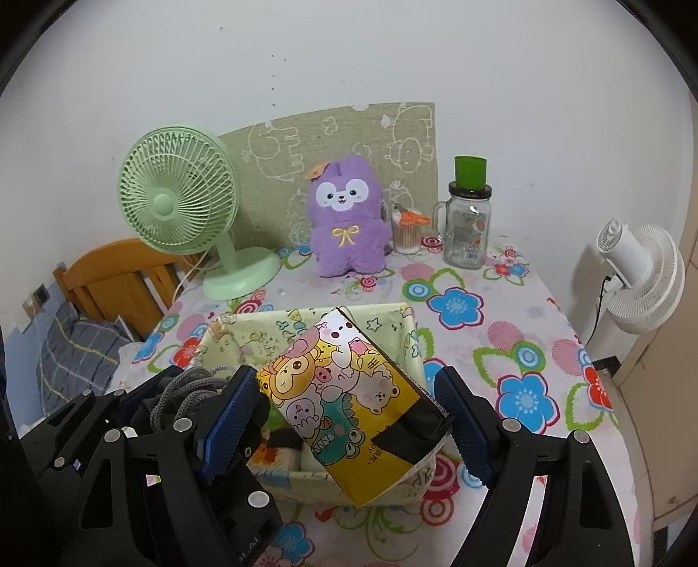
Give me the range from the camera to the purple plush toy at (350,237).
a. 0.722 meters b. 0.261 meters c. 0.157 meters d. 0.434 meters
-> d. 0.434 meters
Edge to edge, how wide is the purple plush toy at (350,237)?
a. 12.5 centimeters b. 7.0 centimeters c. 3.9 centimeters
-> a. 12.5 centimeters
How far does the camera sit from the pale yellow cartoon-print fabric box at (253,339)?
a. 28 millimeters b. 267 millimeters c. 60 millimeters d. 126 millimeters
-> b. 267 millimeters
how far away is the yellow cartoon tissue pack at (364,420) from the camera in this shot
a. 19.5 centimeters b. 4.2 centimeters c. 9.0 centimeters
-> c. 9.0 centimeters
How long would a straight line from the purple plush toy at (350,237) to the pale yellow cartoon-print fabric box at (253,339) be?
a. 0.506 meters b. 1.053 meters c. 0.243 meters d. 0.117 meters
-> c. 0.243 meters
